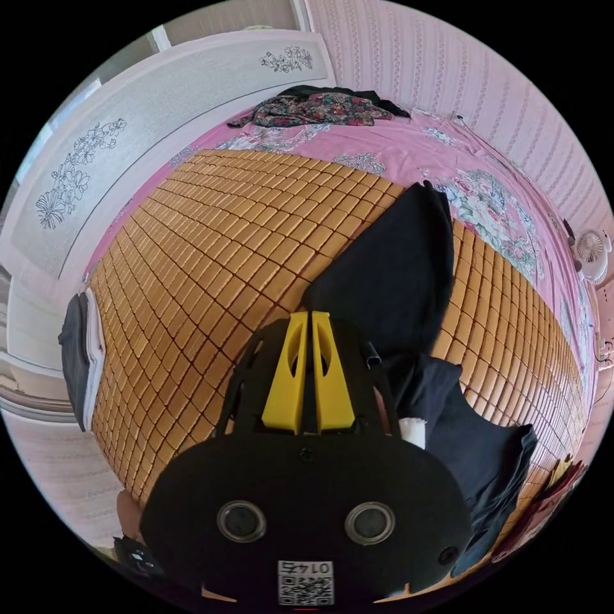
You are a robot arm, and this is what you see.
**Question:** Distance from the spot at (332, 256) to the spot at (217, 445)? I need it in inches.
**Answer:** 8.3 inches

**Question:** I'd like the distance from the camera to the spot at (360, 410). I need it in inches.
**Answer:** 2.4 inches

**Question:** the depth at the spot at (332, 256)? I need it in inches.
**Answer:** 8.4 inches

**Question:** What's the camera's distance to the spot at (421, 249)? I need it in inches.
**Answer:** 7.9 inches

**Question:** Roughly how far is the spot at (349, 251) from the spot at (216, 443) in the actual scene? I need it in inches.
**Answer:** 8.6 inches

